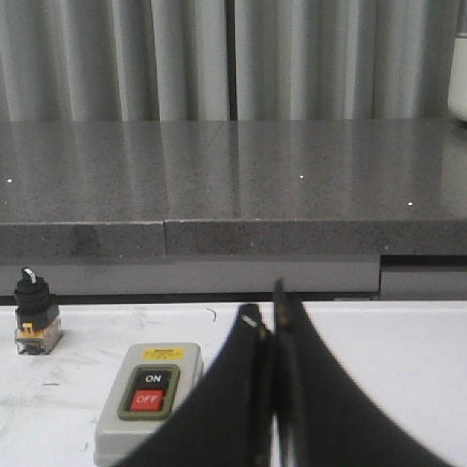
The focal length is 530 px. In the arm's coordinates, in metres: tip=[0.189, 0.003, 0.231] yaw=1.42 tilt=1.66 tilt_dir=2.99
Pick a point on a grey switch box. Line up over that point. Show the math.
Grey switch box: pixel (149, 402)
Going straight down, the gripper lands: below the image
Offset right in the image ~ -0.088 m
Offset up in the image ~ 0.189 m
Image right, in the arm's axes = (cos(yaw), sin(yaw)) = (cos(1.42), sin(1.42)) = (0.150, 0.989)
Image up, in the arm's axes = (-sin(yaw), cos(yaw)) = (-0.989, 0.150)
Move = offset right * image right + offset up * image up = -0.088 * (0.150, 0.989) + 0.189 * (-0.989, 0.150) = (-0.200, -0.059) m
Target = tip + move = (0.189, 0.003) + (-0.200, -0.059) = (-0.011, -0.056) m
Length of the move = sqrt((-0.200)**2 + (-0.059)**2) = 0.209 m
Lined up to begin with (within 0.02 m)? 0.209 >= 0.02, so no
